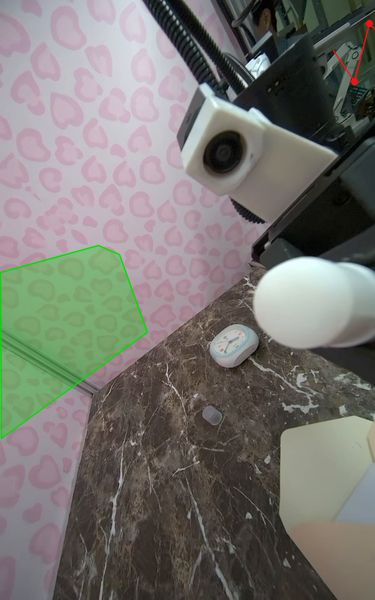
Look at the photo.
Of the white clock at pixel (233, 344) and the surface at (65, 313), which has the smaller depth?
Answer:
The white clock at pixel (233, 344) is closest.
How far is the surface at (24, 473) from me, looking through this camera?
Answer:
46.2 centimetres, roughly.
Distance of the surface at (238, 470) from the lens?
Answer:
It's roughly 31.4 centimetres from the lens.
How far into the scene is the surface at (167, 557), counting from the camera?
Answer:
28.9 centimetres.
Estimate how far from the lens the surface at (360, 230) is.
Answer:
Close to 13.5 centimetres.
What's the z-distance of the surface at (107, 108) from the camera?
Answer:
I'd say 54.0 centimetres.
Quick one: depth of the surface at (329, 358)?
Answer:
Roughly 7.2 centimetres.
